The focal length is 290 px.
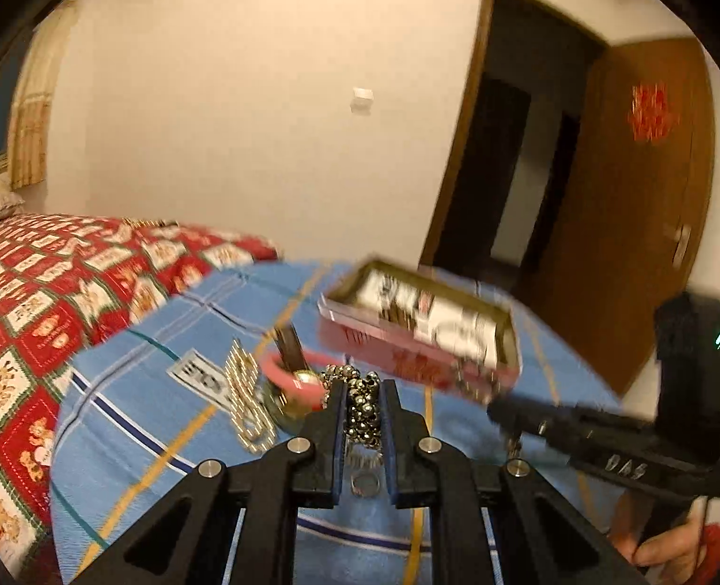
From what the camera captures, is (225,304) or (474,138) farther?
(474,138)

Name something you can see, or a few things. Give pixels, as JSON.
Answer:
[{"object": "pearl strand", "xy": [244, 404]}]

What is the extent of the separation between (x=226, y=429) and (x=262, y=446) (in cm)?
2.8

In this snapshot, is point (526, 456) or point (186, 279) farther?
point (186, 279)

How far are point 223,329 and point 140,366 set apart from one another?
0.092 m

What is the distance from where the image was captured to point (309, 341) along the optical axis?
0.277 meters

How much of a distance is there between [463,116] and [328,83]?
24.81 inches

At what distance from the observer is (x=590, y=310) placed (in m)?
1.036

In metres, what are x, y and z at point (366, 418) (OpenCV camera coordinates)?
(0.003, 0.057, 0.124)

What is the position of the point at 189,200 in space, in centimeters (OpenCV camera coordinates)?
(-93.1, -52.3, 134.7)

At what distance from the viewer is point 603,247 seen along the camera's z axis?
3.267 ft

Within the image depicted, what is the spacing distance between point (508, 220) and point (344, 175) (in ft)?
7.334

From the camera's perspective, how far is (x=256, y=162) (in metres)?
1.259

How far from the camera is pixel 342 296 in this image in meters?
0.325

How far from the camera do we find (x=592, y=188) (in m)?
1.080

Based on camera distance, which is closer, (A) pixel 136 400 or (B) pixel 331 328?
(A) pixel 136 400

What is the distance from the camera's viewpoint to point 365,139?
1.196m

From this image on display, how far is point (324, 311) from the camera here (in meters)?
0.259
